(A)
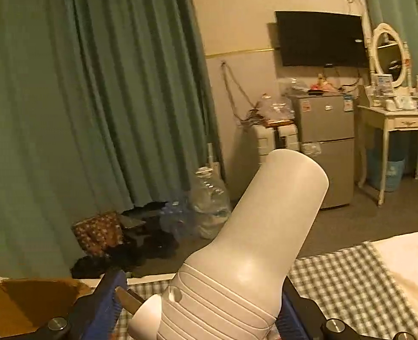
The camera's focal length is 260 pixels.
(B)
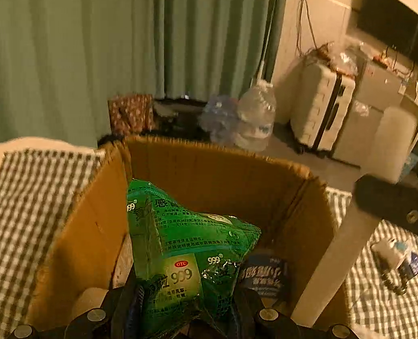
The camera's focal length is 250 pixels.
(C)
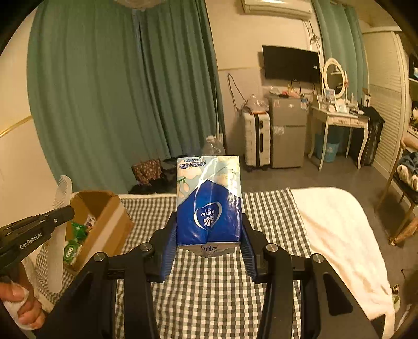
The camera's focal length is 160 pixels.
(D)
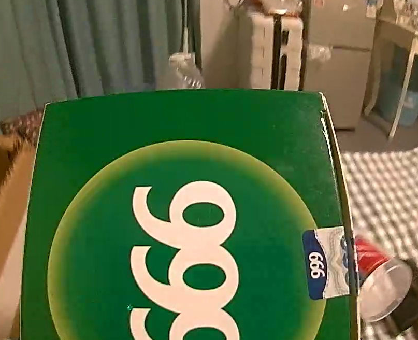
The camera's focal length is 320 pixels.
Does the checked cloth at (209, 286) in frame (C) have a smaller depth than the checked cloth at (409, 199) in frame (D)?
yes

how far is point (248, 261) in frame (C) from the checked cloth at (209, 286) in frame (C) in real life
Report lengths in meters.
0.32 m

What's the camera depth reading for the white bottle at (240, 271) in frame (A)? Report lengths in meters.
0.08 m

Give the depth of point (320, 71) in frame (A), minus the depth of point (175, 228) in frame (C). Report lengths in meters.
1.64 m

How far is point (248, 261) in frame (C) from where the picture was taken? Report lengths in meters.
0.08 m

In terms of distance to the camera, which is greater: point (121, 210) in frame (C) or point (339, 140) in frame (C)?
point (339, 140) in frame (C)

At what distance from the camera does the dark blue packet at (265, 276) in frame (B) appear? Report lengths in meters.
0.24 m

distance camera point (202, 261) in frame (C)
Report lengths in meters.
0.37 m

